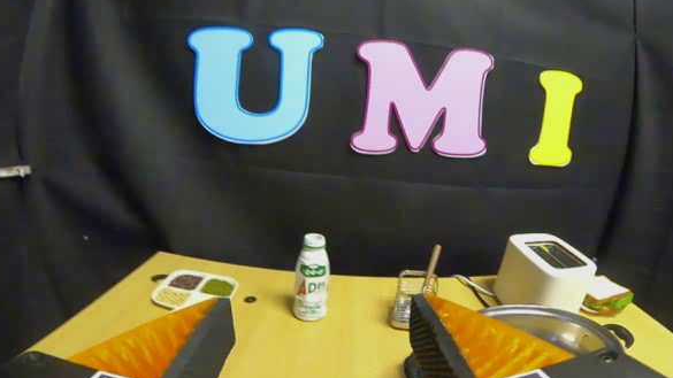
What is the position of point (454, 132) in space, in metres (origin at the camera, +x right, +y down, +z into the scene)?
(0.307, -0.158, 0.905)

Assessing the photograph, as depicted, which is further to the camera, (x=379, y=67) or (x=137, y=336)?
(x=379, y=67)

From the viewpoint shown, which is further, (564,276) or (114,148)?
(114,148)

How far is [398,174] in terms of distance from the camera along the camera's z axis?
93.2cm

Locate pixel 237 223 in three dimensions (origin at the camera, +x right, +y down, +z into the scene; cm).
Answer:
(-25.0, 10.5, 91.4)

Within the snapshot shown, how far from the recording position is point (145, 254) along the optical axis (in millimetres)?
891

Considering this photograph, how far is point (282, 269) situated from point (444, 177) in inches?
19.94

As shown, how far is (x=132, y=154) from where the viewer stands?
0.825m

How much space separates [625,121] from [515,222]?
533 mm

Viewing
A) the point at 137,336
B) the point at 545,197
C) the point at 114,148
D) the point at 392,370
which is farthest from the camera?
the point at 545,197

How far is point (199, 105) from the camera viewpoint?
837mm

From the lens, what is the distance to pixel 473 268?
97.4cm

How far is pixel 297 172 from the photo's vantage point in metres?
0.912

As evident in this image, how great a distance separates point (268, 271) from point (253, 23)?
70.7 cm

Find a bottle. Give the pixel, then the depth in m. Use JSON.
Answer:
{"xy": [310, 276], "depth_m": 0.646}

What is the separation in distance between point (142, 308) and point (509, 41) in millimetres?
1137

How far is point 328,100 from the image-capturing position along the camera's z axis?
0.879 metres

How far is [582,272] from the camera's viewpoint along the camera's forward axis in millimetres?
532
